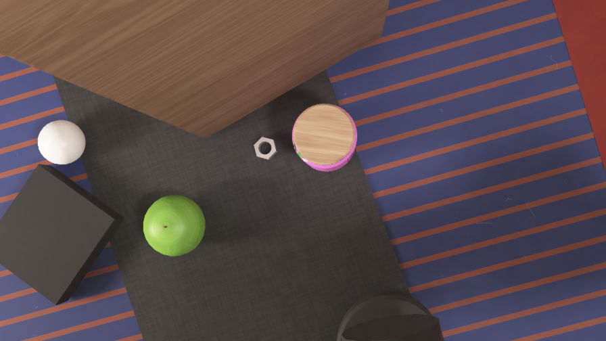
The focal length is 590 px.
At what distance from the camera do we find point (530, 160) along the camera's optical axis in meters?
0.744

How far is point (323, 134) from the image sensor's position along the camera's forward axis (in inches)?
25.69

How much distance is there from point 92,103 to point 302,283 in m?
0.366

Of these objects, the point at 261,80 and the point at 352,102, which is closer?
the point at 261,80

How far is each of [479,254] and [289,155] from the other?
0.891 ft

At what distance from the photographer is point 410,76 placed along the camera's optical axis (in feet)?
2.492

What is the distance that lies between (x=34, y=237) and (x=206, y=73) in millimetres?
381

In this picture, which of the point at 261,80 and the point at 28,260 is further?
the point at 28,260

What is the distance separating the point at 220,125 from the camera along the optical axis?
0.745 meters

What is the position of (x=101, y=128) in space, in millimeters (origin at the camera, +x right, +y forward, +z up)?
(-267, 783, 55)

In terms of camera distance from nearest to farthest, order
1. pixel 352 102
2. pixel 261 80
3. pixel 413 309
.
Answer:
pixel 261 80 < pixel 413 309 < pixel 352 102

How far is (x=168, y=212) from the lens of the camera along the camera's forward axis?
2.309 ft

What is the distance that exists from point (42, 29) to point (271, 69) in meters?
0.333

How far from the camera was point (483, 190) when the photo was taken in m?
0.747

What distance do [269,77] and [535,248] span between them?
39.5 centimetres

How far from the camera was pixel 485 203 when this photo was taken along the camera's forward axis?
0.746 metres

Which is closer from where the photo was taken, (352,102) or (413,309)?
(413,309)

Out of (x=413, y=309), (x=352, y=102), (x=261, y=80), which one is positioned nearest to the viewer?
(x=261, y=80)

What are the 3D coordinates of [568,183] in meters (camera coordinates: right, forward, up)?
(0.333, 0.740, -0.016)

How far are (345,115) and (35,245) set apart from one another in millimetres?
428

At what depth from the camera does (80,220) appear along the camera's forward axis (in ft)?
2.446

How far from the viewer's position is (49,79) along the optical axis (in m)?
0.793

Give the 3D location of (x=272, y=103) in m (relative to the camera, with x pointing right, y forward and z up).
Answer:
(-0.039, 0.768, 0.087)
